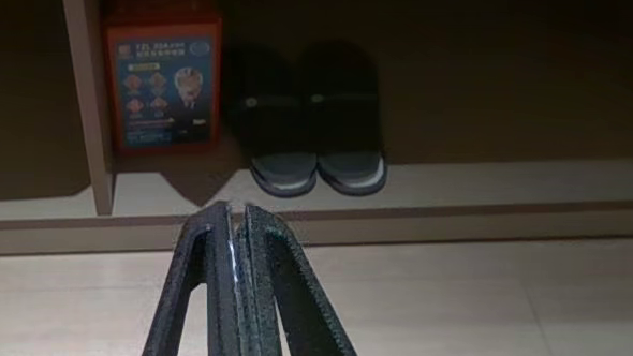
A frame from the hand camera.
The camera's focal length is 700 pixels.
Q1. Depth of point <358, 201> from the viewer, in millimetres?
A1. 911 mm.

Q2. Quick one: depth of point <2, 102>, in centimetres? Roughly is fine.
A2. 94 cm.

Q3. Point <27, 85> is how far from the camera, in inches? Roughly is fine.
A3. 38 in.

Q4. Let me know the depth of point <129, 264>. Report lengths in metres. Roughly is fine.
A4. 0.88 m.

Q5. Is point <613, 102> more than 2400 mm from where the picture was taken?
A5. No.

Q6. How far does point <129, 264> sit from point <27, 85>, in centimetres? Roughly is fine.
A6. 32 cm.

